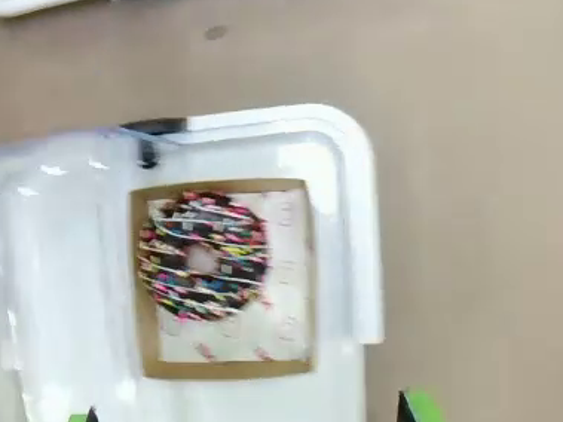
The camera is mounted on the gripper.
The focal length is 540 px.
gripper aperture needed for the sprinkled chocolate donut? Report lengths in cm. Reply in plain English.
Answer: To fit around the sprinkled chocolate donut, the fingers should spread 9.1 cm.
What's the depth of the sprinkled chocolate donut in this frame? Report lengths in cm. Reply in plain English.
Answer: The distance from the camera to the sprinkled chocolate donut is 37.0 cm.
